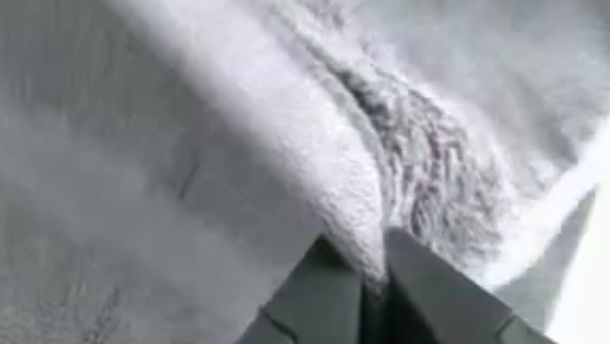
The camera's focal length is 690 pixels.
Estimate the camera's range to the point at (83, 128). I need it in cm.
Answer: 18.2 centimeters
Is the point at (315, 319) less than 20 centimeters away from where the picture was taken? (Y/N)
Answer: Y
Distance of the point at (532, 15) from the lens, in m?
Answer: 0.202 meters
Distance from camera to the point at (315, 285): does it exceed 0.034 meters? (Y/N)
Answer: Y
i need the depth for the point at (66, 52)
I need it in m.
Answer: 0.180 meters
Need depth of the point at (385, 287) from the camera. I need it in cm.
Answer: 8.8 centimeters
